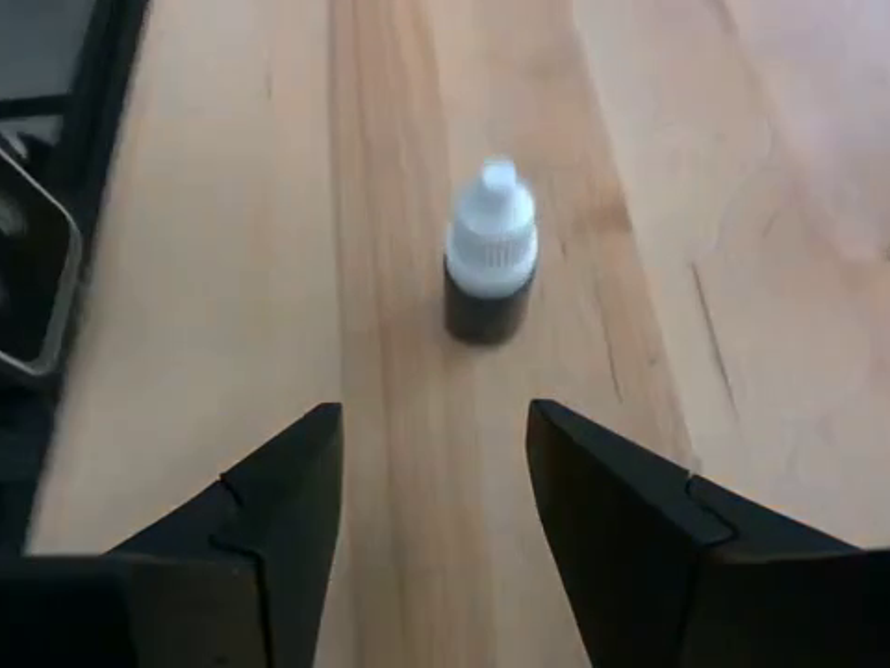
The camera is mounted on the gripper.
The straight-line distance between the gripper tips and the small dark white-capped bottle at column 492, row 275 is 3 centimeters.
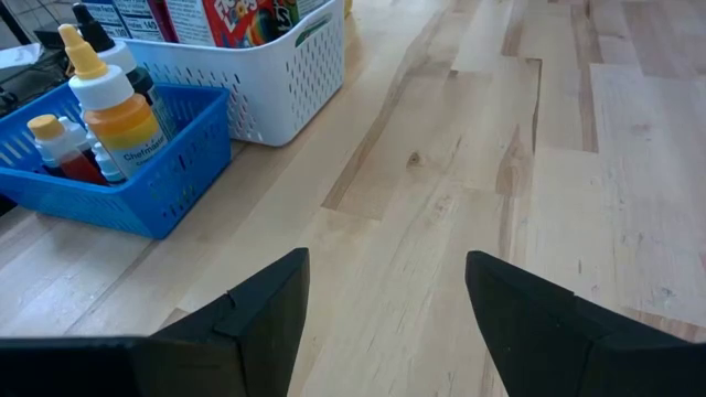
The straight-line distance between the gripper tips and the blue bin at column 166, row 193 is 17 centimeters.
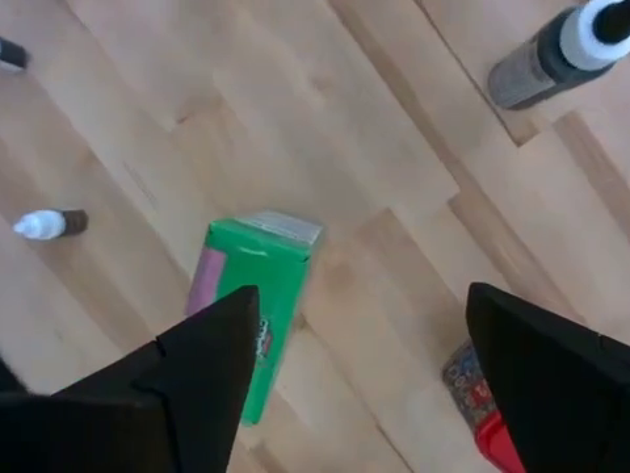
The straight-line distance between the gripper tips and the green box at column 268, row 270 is 6 centimeters.
